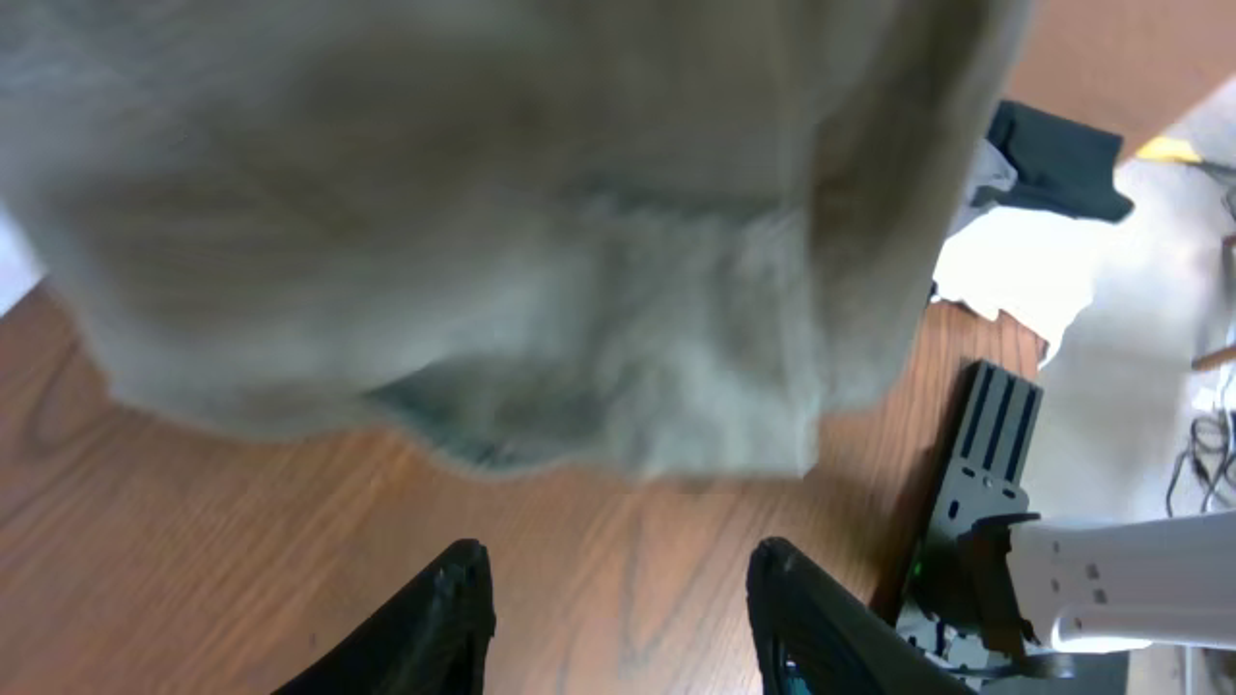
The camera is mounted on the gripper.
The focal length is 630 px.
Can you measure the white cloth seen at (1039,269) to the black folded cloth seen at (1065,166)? Somewhere around 5.2 inches.
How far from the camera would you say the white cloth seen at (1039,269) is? Somewhere near 23.2 inches.
